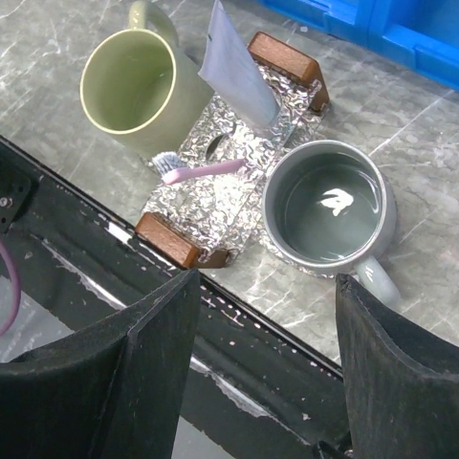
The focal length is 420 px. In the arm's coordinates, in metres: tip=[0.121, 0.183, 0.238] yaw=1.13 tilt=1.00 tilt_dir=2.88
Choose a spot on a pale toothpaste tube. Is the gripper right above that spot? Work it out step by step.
Pale toothpaste tube: at (237, 67)
Going straight down, the gripper lands at: (345, 274)
Error right in the picture: about -0.048 m
Error up in the picture: about 0.132 m
Picture right, in the arm's axes = (cos(yaw), sin(yaw)) = (cos(1.13), sin(1.13)) = (0.427, 0.904)
Picture up, in the arm's axes = (-sin(yaw), cos(yaw)) = (-0.904, 0.427)
Move = error right * picture right + error up * picture up = -0.048 * (0.427, 0.904) + 0.132 * (-0.904, 0.427) = (-0.140, 0.013) m
Goal = tip + move = (0.121, 0.183) + (-0.140, 0.013) = (-0.019, 0.196) m
Length of the move = sqrt((-0.140)^2 + 0.013^2) = 0.141 m
Lined up (within 0.02 m)? 0.141 >= 0.02, so no
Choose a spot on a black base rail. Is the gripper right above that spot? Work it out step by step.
Black base rail: at (270, 335)
Going straight down, the gripper lands at: (345, 274)
Error right in the picture: about -0.069 m
Error up in the picture: about -0.055 m
Picture right, in the arm's axes = (cos(yaw), sin(yaw)) = (cos(1.13), sin(1.13)) = (0.427, 0.904)
Picture up, in the arm's axes = (-sin(yaw), cos(yaw)) = (-0.904, 0.427)
Move = error right * picture right + error up * picture up = -0.069 * (0.427, 0.904) + (-0.055) * (-0.904, 0.427) = (0.020, -0.086) m
Goal = tip + move = (0.121, 0.183) + (0.020, -0.086) = (0.141, 0.097) m
Length of the move = sqrt(0.020^2 + (-0.086)^2) = 0.088 m
Lined up (within 0.02 m)? 0.088 >= 0.02, so no
